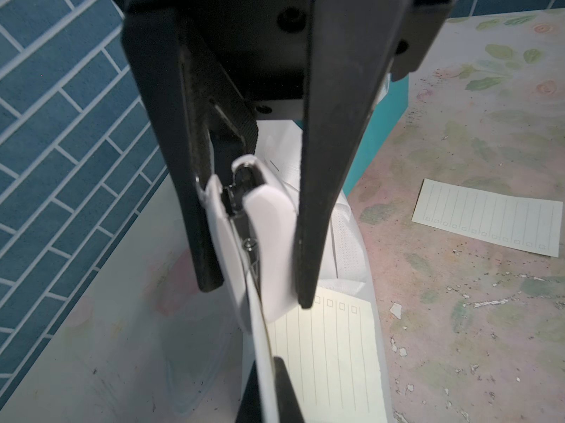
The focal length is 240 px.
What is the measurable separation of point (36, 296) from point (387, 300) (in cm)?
51.9

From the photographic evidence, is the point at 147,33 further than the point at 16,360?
No

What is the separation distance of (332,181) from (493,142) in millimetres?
427

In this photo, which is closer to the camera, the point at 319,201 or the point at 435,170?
the point at 319,201

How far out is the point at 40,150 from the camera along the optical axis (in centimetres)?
32.1

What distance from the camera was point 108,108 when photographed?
39.5cm

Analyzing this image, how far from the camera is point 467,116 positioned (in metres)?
0.40

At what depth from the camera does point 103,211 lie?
0.41 meters

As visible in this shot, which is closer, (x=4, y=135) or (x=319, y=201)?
(x=319, y=201)

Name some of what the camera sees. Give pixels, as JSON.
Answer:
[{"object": "white stapler", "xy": [267, 226]}]

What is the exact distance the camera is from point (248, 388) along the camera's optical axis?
7.2 cm

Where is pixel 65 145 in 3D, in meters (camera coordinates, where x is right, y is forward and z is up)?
(-0.330, 0.347, 0.095)

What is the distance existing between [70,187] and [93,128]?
0.10 meters

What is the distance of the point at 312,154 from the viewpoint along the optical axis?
0.06 m

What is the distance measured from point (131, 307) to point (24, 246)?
0.17 metres

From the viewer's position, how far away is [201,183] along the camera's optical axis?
0.241 feet

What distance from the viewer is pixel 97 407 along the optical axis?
0.29 m

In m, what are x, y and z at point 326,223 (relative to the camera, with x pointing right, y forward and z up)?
(0.013, 0.073, -0.004)
